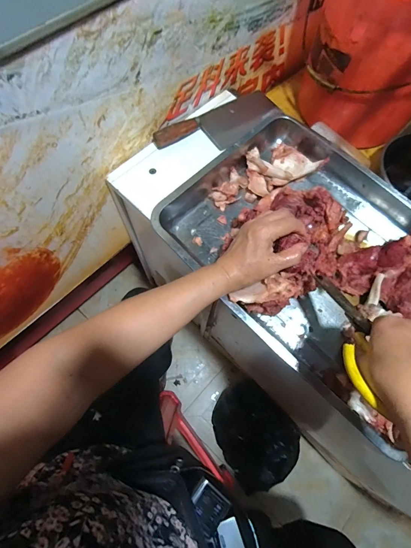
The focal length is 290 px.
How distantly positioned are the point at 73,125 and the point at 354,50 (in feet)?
1.76

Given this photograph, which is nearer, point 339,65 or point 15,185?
point 15,185

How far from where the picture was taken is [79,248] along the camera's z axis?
0.68 m

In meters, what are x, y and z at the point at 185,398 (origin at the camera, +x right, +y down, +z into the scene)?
(-0.072, 0.452, 1.053)

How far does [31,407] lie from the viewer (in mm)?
242

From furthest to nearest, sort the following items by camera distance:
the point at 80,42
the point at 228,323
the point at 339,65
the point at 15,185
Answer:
the point at 228,323 → the point at 339,65 → the point at 15,185 → the point at 80,42

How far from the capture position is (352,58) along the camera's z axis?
566mm

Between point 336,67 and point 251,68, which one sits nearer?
point 336,67

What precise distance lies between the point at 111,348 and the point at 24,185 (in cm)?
32.4

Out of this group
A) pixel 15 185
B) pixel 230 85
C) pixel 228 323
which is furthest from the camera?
pixel 228 323

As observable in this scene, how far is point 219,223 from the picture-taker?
513mm

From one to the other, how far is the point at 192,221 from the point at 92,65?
10.38 inches

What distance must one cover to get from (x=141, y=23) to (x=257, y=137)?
247 millimetres

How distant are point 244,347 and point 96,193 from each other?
78.3cm

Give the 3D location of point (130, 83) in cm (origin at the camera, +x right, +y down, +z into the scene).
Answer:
(-12.3, -31.3, 47.6)

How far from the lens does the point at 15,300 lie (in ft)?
2.09

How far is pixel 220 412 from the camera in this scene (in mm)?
963

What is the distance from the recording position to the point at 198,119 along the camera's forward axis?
1.991 feet

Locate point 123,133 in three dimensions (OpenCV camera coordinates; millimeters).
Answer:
(-152, -259, 537)

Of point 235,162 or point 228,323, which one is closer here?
point 235,162

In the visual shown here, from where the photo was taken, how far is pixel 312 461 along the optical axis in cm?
101.5

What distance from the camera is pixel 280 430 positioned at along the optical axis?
0.96m

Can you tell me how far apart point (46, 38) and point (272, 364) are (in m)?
1.07
